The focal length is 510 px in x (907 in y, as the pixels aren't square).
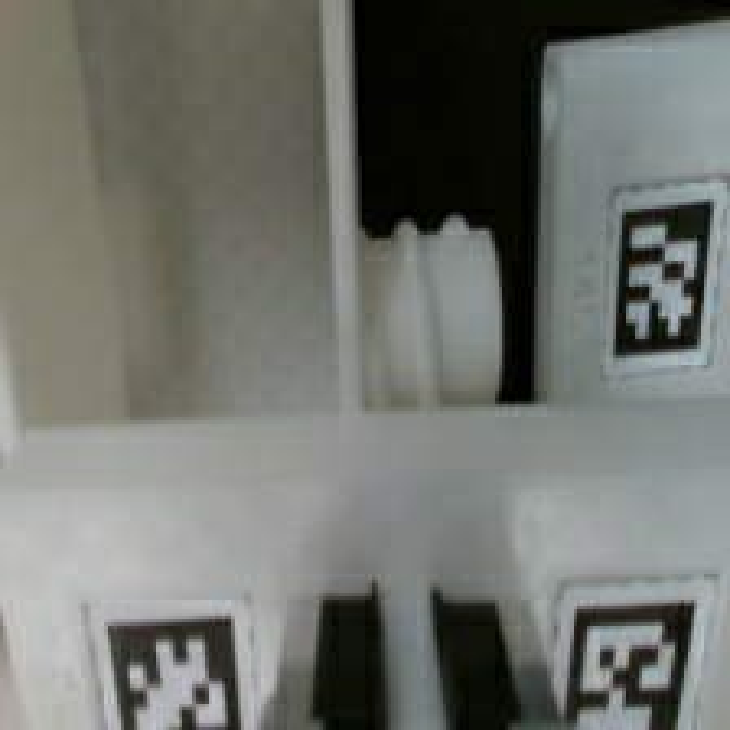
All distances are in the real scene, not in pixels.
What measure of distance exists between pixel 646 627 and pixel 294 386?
8.7cm

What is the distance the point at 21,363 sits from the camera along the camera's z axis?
0.09 m

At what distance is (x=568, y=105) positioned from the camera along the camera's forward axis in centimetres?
11.0

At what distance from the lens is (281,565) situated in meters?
0.07

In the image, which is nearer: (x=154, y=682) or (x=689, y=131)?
(x=154, y=682)

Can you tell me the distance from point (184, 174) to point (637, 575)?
105 mm

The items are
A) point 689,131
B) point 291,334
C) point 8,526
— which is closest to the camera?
point 8,526

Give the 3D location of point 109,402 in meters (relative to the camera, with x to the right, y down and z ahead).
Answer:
(-0.062, 0.006, 0.123)

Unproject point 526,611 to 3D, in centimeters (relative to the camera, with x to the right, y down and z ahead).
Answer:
(2.2, 2.0, 7.3)

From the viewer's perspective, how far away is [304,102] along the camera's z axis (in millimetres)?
119

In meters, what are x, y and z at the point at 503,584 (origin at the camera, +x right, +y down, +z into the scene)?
(0.019, 0.018, 0.073)

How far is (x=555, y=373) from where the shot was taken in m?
0.12

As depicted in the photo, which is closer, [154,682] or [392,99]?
[154,682]

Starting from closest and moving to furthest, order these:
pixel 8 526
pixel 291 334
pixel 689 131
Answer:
pixel 8 526
pixel 689 131
pixel 291 334

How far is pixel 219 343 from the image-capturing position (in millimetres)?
132

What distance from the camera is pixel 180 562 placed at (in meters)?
0.07

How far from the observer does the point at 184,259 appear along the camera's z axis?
127 mm

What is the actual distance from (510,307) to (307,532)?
7.7 cm

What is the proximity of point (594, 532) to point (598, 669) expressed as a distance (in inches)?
0.51

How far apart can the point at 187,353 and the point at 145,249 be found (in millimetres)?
18

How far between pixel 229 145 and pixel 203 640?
70 mm

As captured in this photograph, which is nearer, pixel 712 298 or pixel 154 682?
pixel 154 682

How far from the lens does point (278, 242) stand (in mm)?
127
